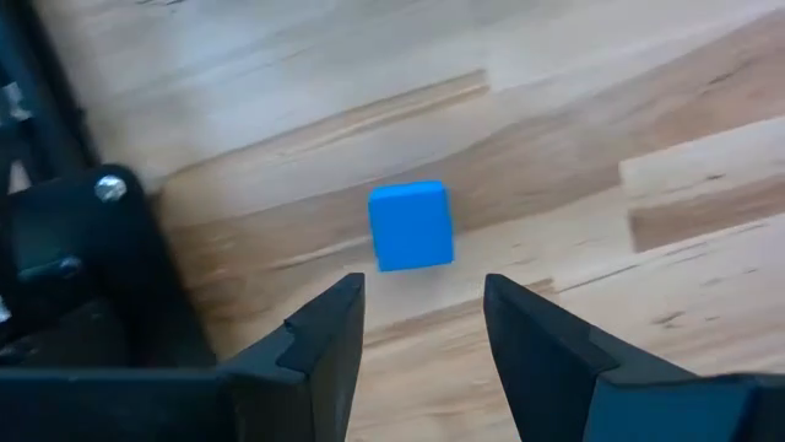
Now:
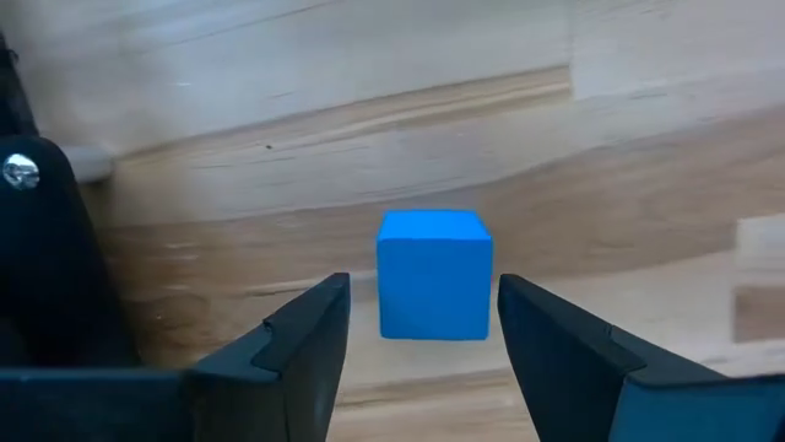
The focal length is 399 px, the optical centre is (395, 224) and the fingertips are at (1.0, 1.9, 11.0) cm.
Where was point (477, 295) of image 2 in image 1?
[442, 230]
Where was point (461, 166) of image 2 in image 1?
[421, 149]
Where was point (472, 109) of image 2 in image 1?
[423, 108]
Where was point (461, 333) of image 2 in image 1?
[435, 259]
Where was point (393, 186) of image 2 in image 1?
[374, 170]
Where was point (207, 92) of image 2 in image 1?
[232, 119]
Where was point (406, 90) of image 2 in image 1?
[374, 100]
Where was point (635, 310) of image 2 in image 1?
[561, 238]
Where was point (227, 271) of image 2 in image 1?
[257, 253]
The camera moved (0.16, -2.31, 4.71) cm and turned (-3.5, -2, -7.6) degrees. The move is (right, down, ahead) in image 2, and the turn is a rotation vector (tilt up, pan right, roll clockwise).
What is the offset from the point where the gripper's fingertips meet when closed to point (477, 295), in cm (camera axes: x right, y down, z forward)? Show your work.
Same point in image 1: (442, 230)
Lens distortion: small
Without the rotation = (442, 230) rotated by (3.5, 2, 7.6) degrees = (457, 213)
Parallax in y = 213 - 295 = -82 px
Pixels from centre = 213 - 224 = -11 px
Depth = (focal length * move down - pixels from centre * move ahead) / parallax = (399 * (-2.31) - (-11) * 4.71) / (-82) = (-921.69 - (-51.81)) / (-82) = -869.88 / (-82) = 10.6 cm
Right of the camera = (x - centre x) * depth / focal length = (477 - 395) * 10.6 / 399 = 2.2 cm
Down from the camera = (y - centre y) * depth / focal length = (295 - 224) * 10.6 / 399 = 1.9 cm
Offset = (right, down, depth) - fingertips = (2.2, 1.9, 10.6) - (1.0, 1.9, 11.0) = (1.2, 0.0, -0.4) cm
Would the fingertips close on that exact spot? yes
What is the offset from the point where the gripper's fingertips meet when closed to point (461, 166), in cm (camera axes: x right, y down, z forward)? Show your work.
Same point in image 1: (421, 149)
Lens distortion: small
Without the rotation = (421, 149) rotated by (3.5, 2, 7.6) degrees = (447, 128)
Parallax in y = 128 - 166 = -38 px
Pixels from centre = 128 - 224 = -96 px
Depth = (focal length * move down - pixels from centre * move ahead) / parallax = (399 * (-2.31) - (-96) * 4.71) / (-38) = (-921.69 - (-452.16)) / (-38) = -469.53 / (-38) = 12.4 cm
Right of the camera = (x - centre x) * depth / focal length = (461 - 395) * 12.4 / 399 = 2.1 cm
Down from the camera = (y - centre y) * depth / focal length = (166 - 224) * 12.4 / 399 = -1.8 cm
Offset = (right, down, depth) - fingertips = (2.1, -1.8, 12.4) - (1.0, 1.9, 11.0) = (1.1, -3.7, 1.4) cm
Would the fingertips close on that exact spot? no
